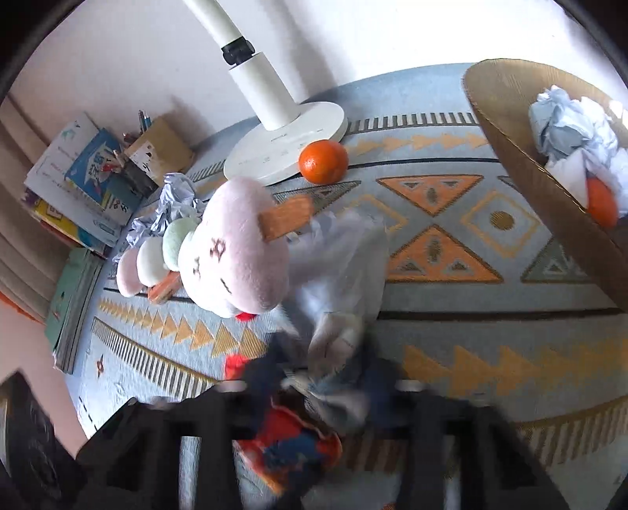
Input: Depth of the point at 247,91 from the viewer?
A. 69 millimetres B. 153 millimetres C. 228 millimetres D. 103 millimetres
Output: C. 228 millimetres
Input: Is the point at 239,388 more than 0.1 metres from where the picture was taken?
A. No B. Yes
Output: A. No
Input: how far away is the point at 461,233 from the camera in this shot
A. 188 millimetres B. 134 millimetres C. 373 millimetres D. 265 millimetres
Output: B. 134 millimetres
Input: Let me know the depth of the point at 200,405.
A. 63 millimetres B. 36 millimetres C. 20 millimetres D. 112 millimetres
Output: A. 63 millimetres
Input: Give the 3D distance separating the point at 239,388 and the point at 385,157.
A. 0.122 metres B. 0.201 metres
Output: B. 0.201 metres
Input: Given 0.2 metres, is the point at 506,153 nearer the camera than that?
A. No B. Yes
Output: B. Yes
